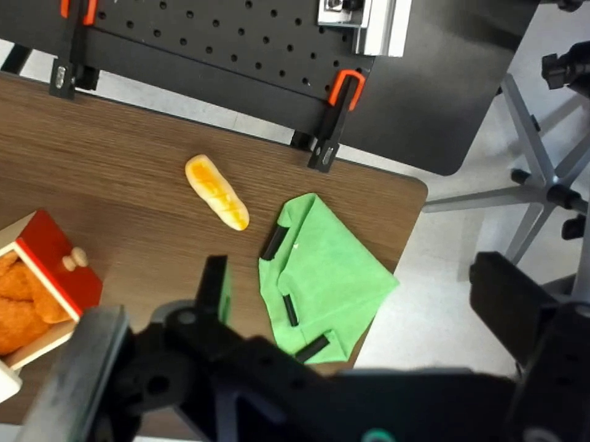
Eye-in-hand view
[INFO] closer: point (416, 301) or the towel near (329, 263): towel near (329, 263)
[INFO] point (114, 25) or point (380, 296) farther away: point (380, 296)
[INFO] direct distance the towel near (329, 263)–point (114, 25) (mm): 358
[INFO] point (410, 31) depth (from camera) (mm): 489
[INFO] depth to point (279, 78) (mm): 479
